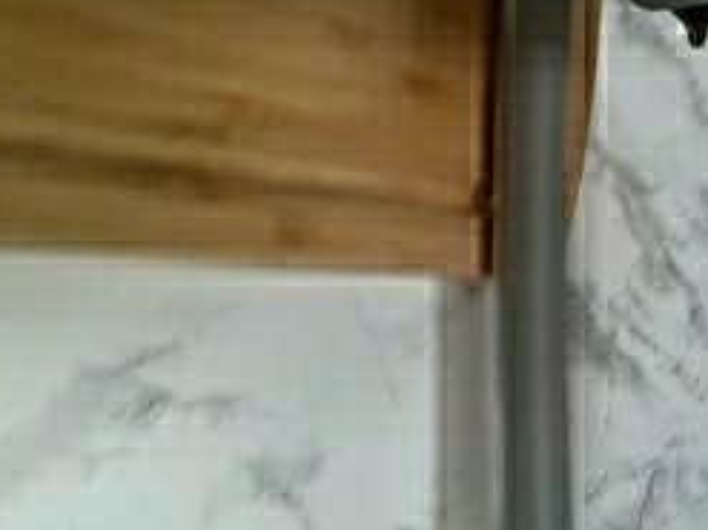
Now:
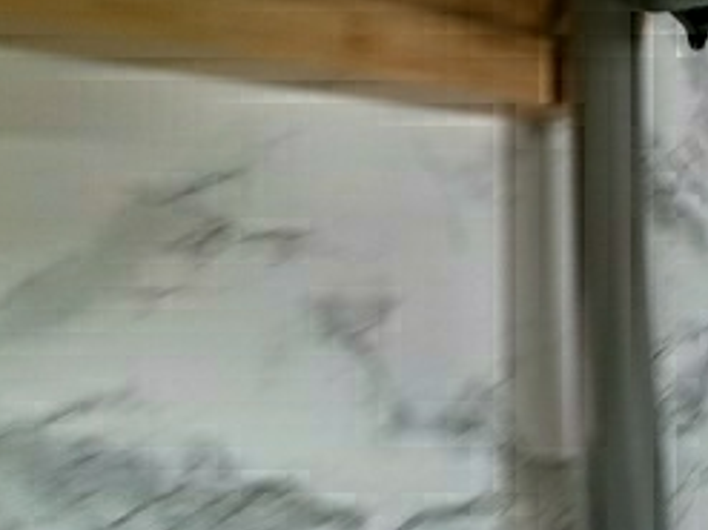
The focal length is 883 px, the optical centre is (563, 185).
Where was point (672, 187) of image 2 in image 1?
[609, 335]
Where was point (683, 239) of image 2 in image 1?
[619, 380]
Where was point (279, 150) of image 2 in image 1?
[219, 323]
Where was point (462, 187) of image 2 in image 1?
[395, 346]
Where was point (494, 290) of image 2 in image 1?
[423, 442]
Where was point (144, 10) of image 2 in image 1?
[94, 220]
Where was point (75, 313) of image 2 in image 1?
[25, 480]
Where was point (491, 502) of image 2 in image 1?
out of view
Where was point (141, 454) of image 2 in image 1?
out of view
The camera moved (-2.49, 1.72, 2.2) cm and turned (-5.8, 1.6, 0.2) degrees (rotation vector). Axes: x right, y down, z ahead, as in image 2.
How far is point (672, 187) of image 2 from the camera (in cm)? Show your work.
In image 1: (609, 335)
Lens distortion: small
Corrected for the turn = (609, 335) rotated by (5.8, -1.6, -0.2) degrees = (584, 244)
Parallax in x = 584 − 672 = -88 px
Pixels from centre = 584 − 563 = 21 px
Depth = (focal length × move right − pixels from centre × move ahead) / parallax = (883 × (-2.49) − 21 × 2.2) / (-88) = (-2198.67 − 46.2) / (-88) = -2244.87 / (-88) = 25.5 cm
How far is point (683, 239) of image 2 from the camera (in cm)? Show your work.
In image 1: (619, 380)
Lens distortion: small
Corrected for the turn = (619, 380) rotated by (5.8, -1.6, -0.2) degrees = (594, 288)
Parallax in x = 594 − 683 = -89 px
Pixels from centre = 594 − 563 = 31 px
Depth = (focal length × move right − pixels from centre × move ahead) / parallax = (883 × (-2.49) − 31 × 2.2) / (-89) = (-2198.67 − 68.2) / (-89) = -2266.87 / (-89) = 25.5 cm
